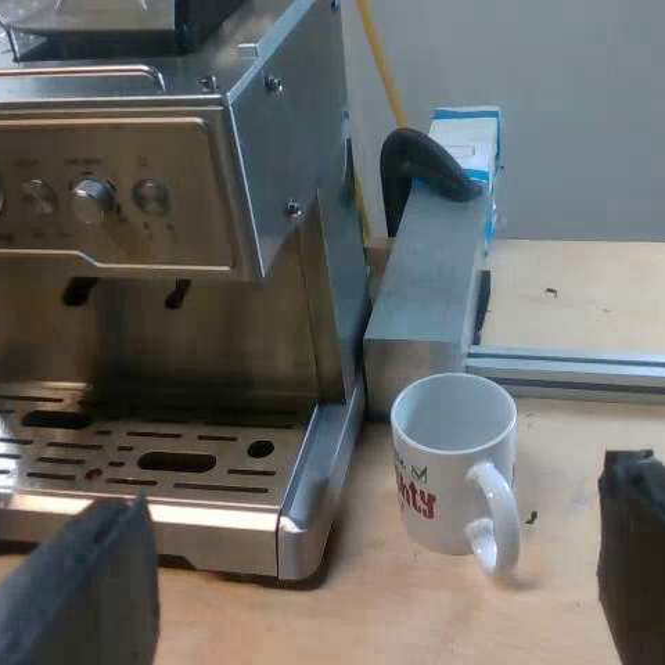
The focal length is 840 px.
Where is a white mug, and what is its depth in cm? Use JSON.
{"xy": [453, 421], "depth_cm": 59.7}
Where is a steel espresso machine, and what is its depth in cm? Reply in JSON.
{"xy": [129, 222], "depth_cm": 44.6}
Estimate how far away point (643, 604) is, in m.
0.101
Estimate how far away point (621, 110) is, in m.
1.403
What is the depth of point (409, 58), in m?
1.429
